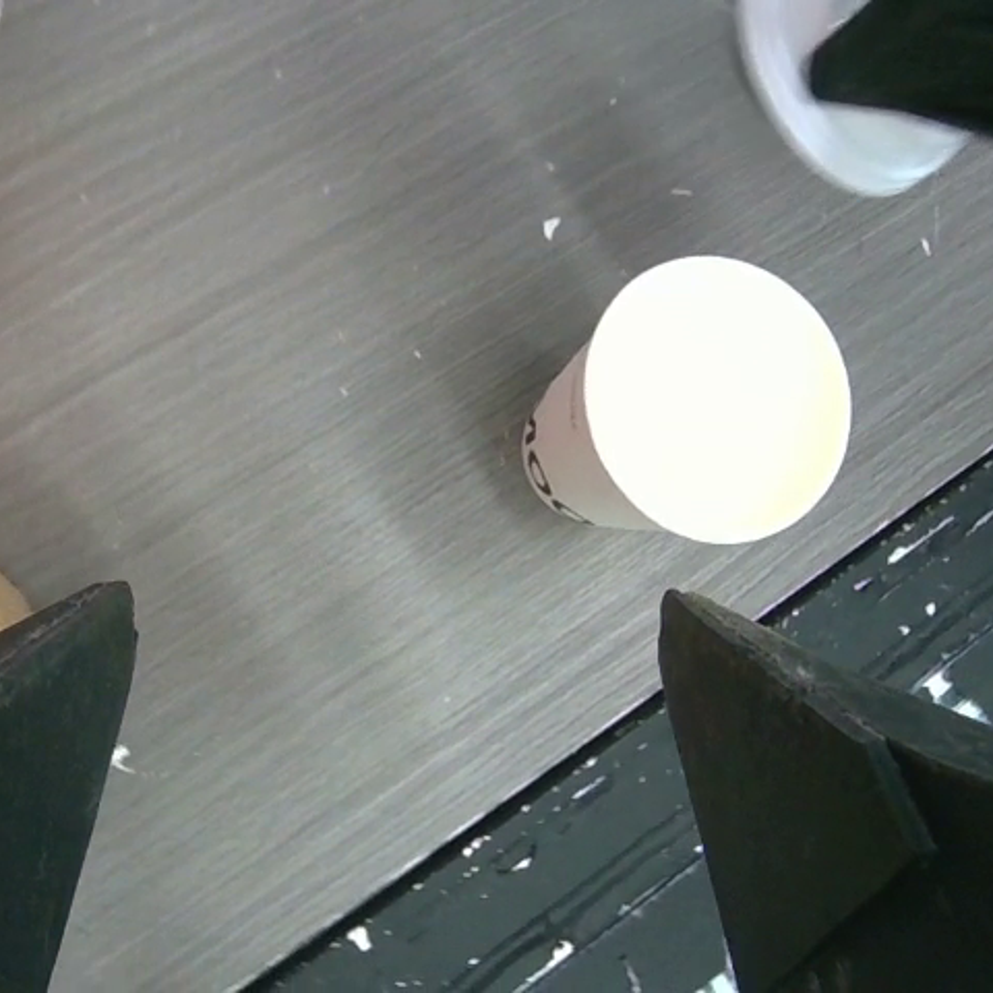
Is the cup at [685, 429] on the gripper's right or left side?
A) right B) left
A

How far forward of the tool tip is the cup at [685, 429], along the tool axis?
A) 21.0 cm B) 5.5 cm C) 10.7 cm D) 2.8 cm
C

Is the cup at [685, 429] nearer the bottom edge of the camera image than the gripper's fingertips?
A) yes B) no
B

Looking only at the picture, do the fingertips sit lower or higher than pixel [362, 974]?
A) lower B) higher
B

